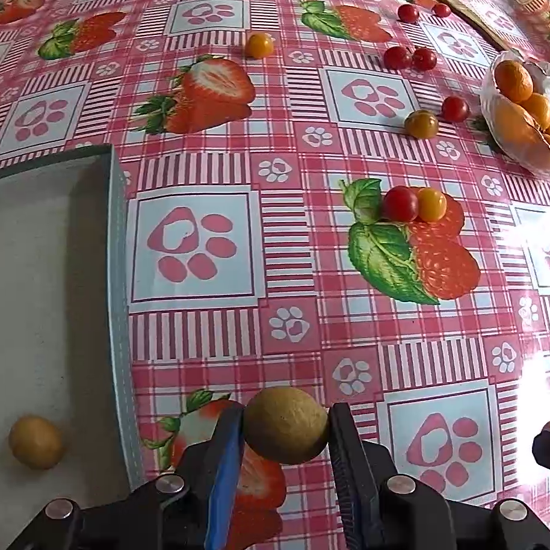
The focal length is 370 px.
If a sideways scanning beam hits the red cherry tomato located at column 401, row 204 after the brown kiwi-like fruit located at column 284, row 424, is it travelling toward the right or left?
right

If I'm facing the camera, should I look to my left or right of the brown kiwi-like fruit located at column 284, row 424 to find the red cherry tomato located at column 401, row 204?
left

